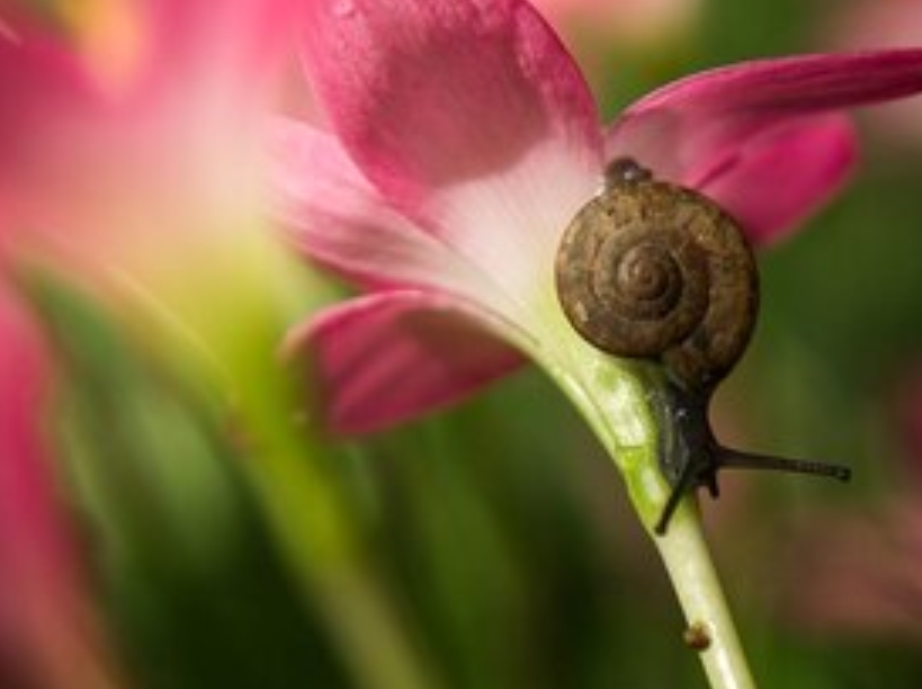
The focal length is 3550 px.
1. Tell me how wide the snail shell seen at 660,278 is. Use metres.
Around 0.010m.
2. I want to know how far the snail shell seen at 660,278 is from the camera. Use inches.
Around 6.6in.
